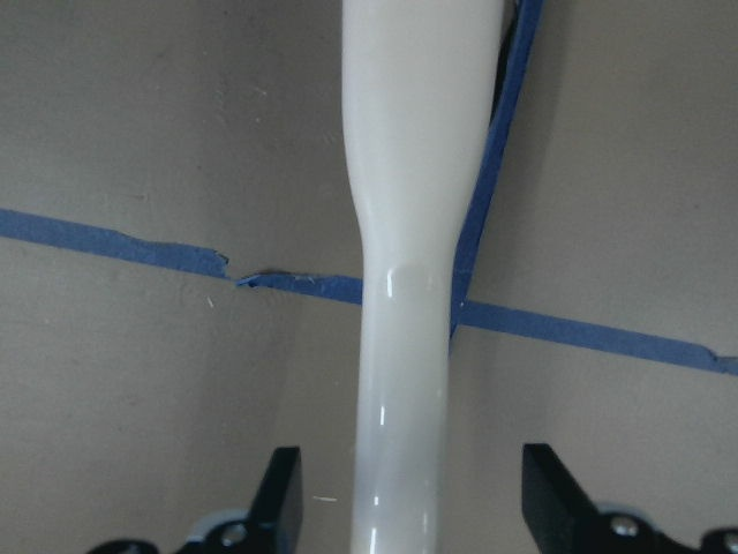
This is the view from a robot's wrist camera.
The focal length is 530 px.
Gripper-view vertical move to the white brush handle - up
